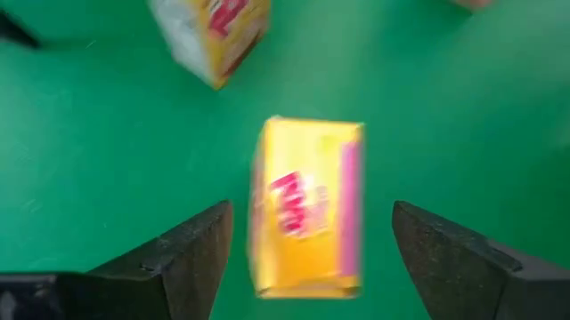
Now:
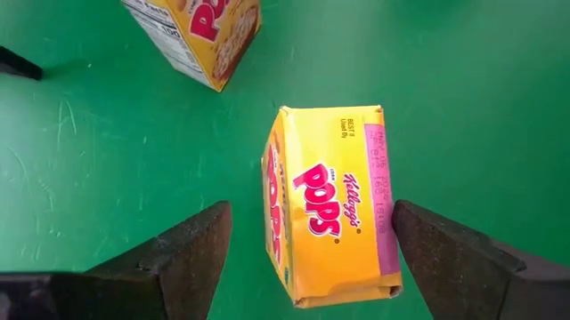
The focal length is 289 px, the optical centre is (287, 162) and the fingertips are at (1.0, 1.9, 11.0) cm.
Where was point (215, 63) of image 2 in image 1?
[220, 62]
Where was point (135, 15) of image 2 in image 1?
[156, 7]
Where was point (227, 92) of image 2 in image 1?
[225, 89]
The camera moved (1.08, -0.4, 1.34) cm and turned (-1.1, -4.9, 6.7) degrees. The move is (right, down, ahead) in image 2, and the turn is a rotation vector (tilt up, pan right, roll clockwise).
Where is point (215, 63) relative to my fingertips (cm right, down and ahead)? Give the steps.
Match in image 1: (220, 62)
Lens distortion: small
With the camera's turn undone = (220, 62) rotated by (1.1, 4.9, -6.7) degrees = (234, 65)
Disparity in x = 234 - 215 = 19 px
Pixels from centre = 234 - 287 = -53 px
Depth = (focal length * move right - pixels from centre * move ahead) / disparity = (289 * 1.08 - (-53) * 1.34) / 19 = (312.12 - (-71.02)) / 19 = 383.14 / 19 = 20.2 cm
Right of the camera = (x - centre x) * depth / focal length = (215 - 287) * 20.2 / 289 = -5.0 cm
Down from the camera = (y - centre y) * depth / focal length = (63 - 162) * 20.2 / 289 = -6.9 cm
Offset = (right, down, depth) - fingertips = (-5.0, -6.9, 20.2) - (1.0, 1.9, 11.0) = (-6.0, -8.8, 9.2) cm
Would closing now pinch that exact spot? no
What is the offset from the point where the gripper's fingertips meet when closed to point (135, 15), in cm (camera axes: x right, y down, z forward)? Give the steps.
Match in image 1: (156, 7)
Lens distortion: small
With the camera's turn undone = (156, 7) rotated by (1.1, 4.9, -6.7) degrees = (167, 20)
Disparity in x = 167 - 135 = 32 px
Pixels from centre = 167 - 287 = -120 px
Depth = (focal length * move right - pixels from centre * move ahead) / disparity = (289 * 1.08 - (-120) * 1.34) / 32 = (312.12 - (-160.8)) / 32 = 472.92 / 32 = 14.8 cm
Right of the camera = (x - centre x) * depth / focal length = (135 - 287) * 14.8 / 289 = -7.8 cm
Down from the camera = (y - centre y) * depth / focal length = (15 - 162) * 14.8 / 289 = -7.5 cm
Offset = (right, down, depth) - fingertips = (-7.8, -7.5, 14.8) - (1.0, 1.9, 11.0) = (-8.8, -9.4, 3.8) cm
Would closing now pinch that exact spot? no
